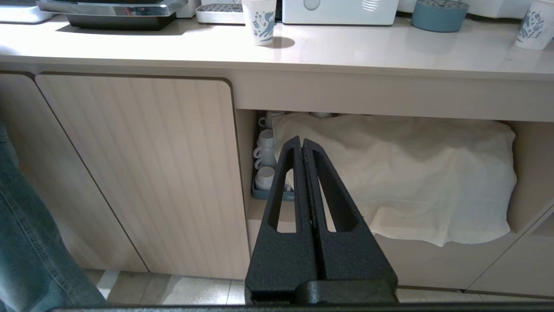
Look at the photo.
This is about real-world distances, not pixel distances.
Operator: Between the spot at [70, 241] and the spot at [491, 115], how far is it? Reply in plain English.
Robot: ~130.1 cm
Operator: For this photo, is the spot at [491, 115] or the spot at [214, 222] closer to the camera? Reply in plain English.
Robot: The spot at [491, 115] is the nearer one.
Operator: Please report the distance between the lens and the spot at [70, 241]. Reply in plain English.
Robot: 99.5 cm or so.
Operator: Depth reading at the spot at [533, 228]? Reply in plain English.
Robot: Approximately 80.3 cm.
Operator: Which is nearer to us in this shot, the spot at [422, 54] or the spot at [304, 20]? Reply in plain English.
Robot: Closer: the spot at [422, 54]
